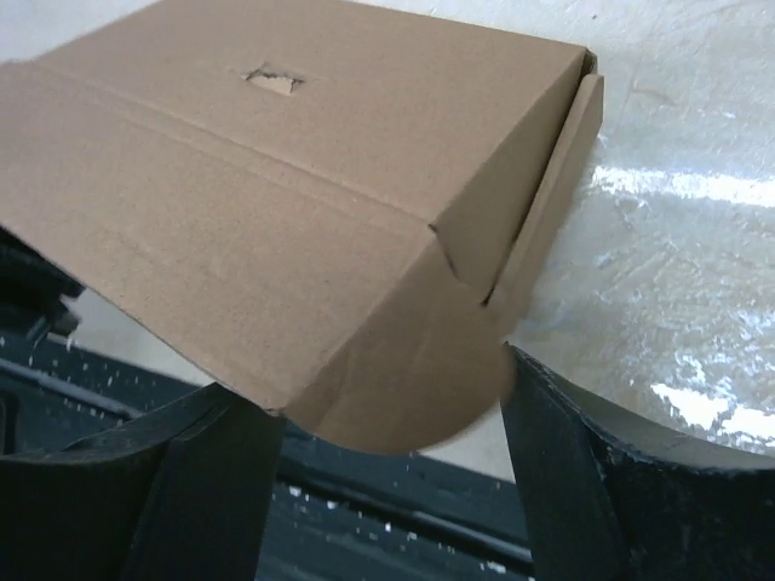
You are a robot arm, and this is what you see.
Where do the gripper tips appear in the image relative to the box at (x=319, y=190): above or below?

below

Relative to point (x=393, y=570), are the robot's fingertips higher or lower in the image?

higher

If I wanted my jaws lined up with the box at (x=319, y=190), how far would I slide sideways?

2 cm left

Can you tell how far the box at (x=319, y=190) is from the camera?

approx. 12 cm

